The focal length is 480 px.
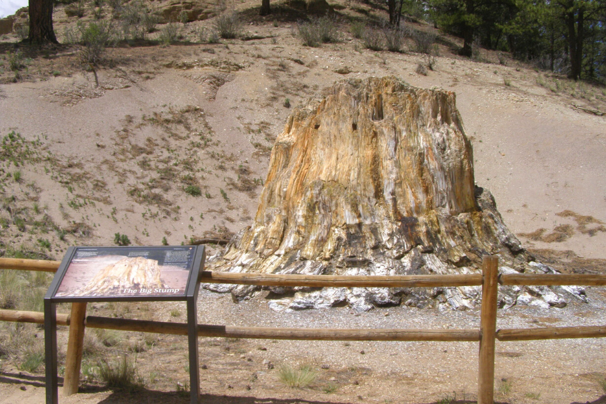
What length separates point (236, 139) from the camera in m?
16.2

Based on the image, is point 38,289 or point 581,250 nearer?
point 38,289

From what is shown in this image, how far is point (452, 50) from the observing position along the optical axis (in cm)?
2595

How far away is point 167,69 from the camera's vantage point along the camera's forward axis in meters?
18.5

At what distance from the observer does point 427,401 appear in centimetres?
358

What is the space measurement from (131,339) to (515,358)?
3838mm

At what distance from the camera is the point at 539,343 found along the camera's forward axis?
199 inches

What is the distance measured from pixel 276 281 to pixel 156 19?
2537 centimetres

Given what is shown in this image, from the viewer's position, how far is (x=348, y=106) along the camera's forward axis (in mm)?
7750

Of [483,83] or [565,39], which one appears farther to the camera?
[565,39]

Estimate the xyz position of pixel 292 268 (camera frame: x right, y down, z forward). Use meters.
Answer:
(-0.14, 0.93, 6.67)

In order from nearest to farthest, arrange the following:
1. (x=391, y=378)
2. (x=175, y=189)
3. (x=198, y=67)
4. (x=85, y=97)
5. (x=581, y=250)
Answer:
(x=391, y=378)
(x=581, y=250)
(x=175, y=189)
(x=85, y=97)
(x=198, y=67)

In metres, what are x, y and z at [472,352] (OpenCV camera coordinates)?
(1.69, 1.50, 4.81)

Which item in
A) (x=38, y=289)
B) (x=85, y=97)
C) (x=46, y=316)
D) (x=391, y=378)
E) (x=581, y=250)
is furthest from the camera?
(x=85, y=97)

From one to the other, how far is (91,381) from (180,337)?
1573mm

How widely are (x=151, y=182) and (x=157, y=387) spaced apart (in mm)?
10161

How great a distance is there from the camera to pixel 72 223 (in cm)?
1076

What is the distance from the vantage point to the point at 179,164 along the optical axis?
14406 millimetres

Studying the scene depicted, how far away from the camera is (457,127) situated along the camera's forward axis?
7.78m

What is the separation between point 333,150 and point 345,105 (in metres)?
0.79

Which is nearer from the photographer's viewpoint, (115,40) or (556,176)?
(556,176)

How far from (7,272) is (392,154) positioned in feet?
18.5

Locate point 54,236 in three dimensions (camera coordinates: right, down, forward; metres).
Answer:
(-5.24, 0.72, 10.20)
